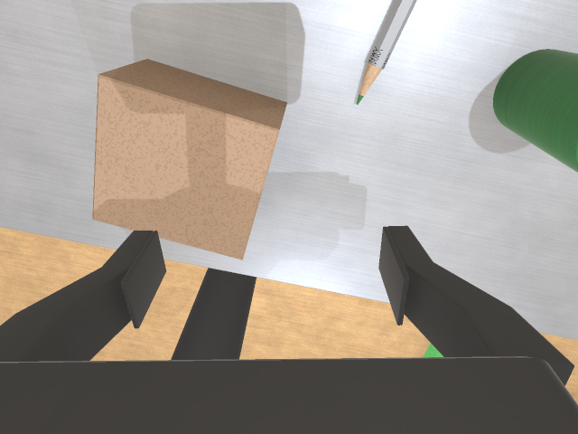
- Are the camera and the box near (x=181, y=155) separated by more than 8 centimetres?
- yes
- Is it pixel (x=505, y=229) or pixel (x=100, y=5) that's farther from the camera? Use a full sentence.
- Comparing pixel (x=505, y=229) with pixel (x=100, y=5), the object at greater depth is pixel (x=505, y=229).
- How far does pixel (x=340, y=101) lie from the point of view of this shot? Use a full sentence.
- Looking through the camera, pixel (x=340, y=101) is about 19 centimetres away.
- Depth to pixel (x=375, y=140), please. Use a full sentence.
- Pixel (x=375, y=140) sits 20 centimetres from the camera.
- What's the distance to pixel (x=365, y=101) from the camera position? Use a full sentence.
- The depth of pixel (x=365, y=101) is 19 centimetres.
- Please determine whether pixel (x=76, y=273) is closer to the camera than pixel (x=523, y=43).
- no
